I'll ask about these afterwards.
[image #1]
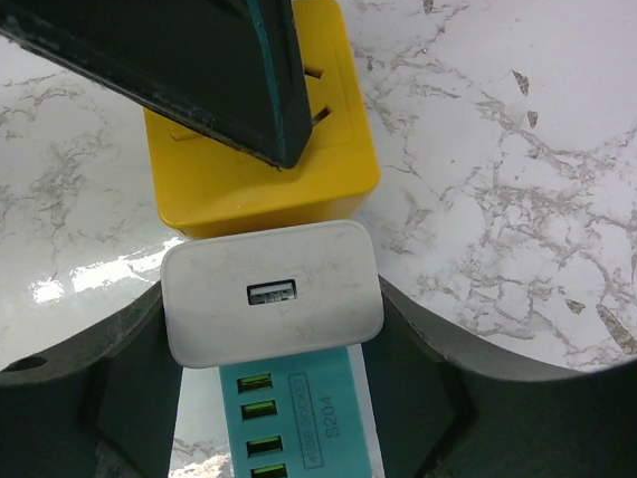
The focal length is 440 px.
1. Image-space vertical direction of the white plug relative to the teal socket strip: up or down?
up
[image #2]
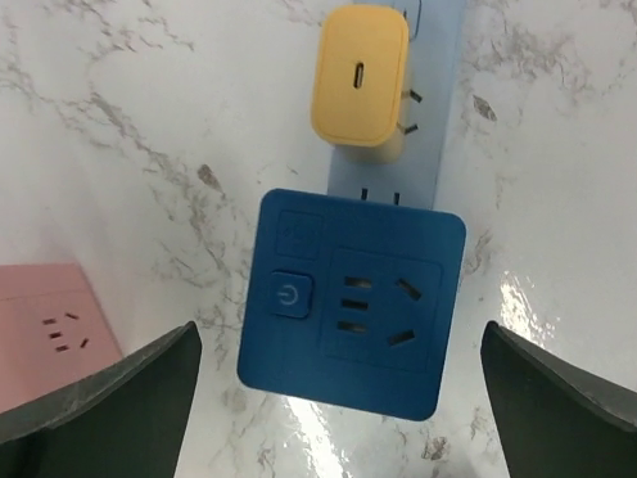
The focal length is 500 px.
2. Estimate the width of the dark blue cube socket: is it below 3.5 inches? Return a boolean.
true
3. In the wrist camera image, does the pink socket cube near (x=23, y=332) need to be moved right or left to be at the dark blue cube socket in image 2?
right
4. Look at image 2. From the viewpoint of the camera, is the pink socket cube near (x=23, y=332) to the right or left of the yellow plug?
left
